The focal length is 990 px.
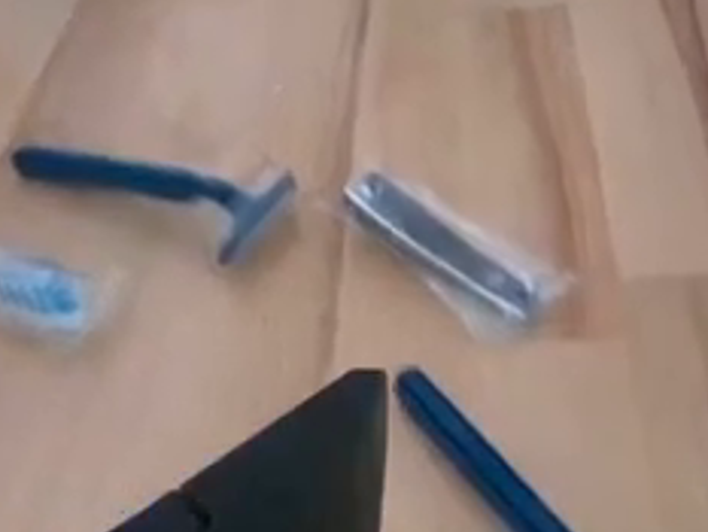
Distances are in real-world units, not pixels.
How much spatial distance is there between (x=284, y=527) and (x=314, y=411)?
0.023 metres

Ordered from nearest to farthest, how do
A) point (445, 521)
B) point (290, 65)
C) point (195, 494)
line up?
point (195, 494) → point (445, 521) → point (290, 65)

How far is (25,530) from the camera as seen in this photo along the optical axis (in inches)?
10.94

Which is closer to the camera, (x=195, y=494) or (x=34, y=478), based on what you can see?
(x=195, y=494)

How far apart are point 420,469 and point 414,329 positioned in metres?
0.052

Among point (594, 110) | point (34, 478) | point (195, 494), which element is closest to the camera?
point (195, 494)

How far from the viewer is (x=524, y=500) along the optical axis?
25.1 centimetres

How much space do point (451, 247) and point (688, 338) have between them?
8.2cm

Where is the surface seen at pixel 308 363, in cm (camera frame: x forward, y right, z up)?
(30.8, -1.3, -2.9)

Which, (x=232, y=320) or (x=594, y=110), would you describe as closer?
(x=232, y=320)

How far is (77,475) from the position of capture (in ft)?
0.947

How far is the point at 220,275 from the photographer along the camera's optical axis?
0.340 m

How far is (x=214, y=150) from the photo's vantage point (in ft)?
1.280

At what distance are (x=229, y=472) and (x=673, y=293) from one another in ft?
0.841

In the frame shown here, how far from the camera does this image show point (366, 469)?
9.2cm

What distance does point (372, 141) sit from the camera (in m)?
0.383

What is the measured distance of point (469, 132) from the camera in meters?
0.382

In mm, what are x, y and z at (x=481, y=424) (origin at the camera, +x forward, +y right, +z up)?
(284, 37, -45)

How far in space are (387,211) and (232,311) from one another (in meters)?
0.061

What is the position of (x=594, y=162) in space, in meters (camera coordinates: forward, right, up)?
(0.360, 0.090, 0.039)

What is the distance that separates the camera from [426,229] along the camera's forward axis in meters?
0.330

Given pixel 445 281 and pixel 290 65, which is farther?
pixel 290 65

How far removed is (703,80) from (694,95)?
0.037ft
